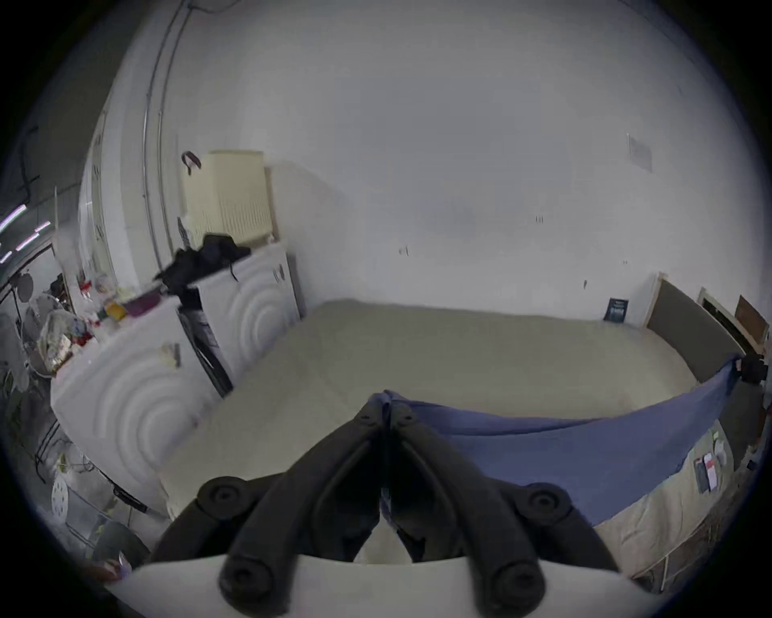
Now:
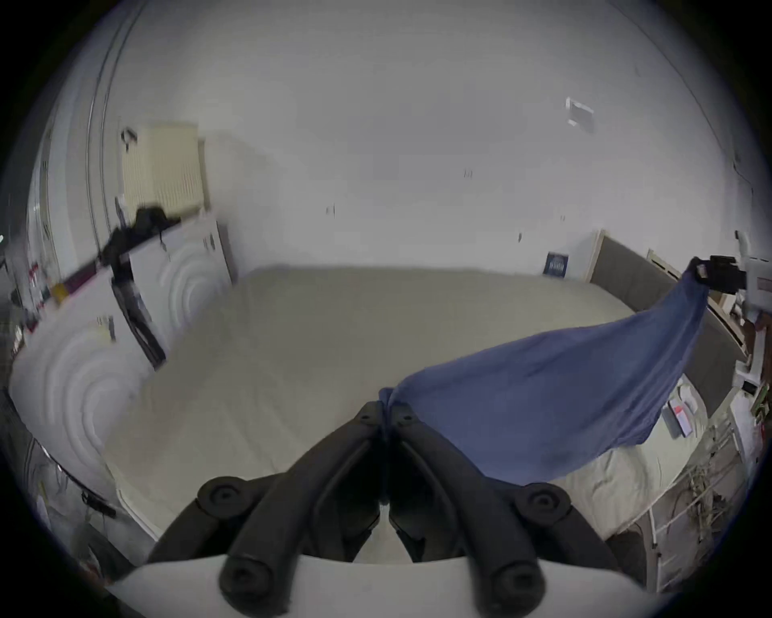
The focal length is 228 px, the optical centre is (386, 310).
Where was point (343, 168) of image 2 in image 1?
[416, 210]
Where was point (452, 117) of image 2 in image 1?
[523, 160]
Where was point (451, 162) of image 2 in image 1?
[522, 207]
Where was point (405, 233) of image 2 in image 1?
[474, 277]
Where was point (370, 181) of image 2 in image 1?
[443, 224]
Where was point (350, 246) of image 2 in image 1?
[419, 286]
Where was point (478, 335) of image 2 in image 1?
[542, 397]
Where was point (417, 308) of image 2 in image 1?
[490, 367]
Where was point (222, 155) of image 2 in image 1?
[290, 186]
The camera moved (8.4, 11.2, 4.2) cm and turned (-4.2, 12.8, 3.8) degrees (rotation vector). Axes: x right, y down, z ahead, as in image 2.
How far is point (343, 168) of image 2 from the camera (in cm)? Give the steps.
Match in image 1: (416, 210)
Lens distortion: too large to triangulate
Depth by eye: about 89.3 cm
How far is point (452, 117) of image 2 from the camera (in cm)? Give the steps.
Match in image 1: (523, 160)
Lens distortion: too large to triangulate
Depth by eye: about 73.2 cm
